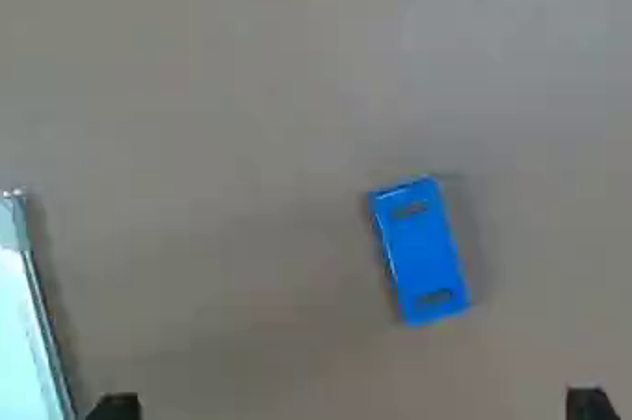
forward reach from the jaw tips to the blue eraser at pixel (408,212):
0.396 m
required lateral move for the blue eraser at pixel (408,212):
right
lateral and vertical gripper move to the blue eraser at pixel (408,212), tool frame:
right by 0.013 m, then down by 0.045 m
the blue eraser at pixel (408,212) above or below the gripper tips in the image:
above
